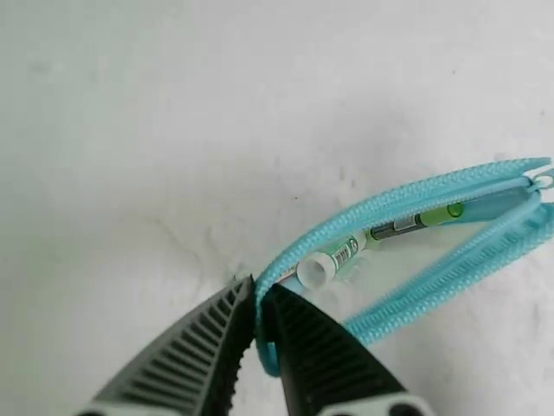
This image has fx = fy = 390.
Please tell me the depth of the point at (x=119, y=168) as seen from the camera.
[A] 34 centimetres
[B] 57 centimetres
-> [A] 34 centimetres
How much distance separates the camera from the point at (x=185, y=275)?
[A] 32 centimetres
[B] 67 centimetres
[C] 15 centimetres
[D] 144 centimetres
-> [A] 32 centimetres
Can you tell me which is farther away, the point at (x=295, y=330) or the point at (x=516, y=40)?
[A] the point at (x=295, y=330)
[B] the point at (x=516, y=40)
-> [B] the point at (x=516, y=40)
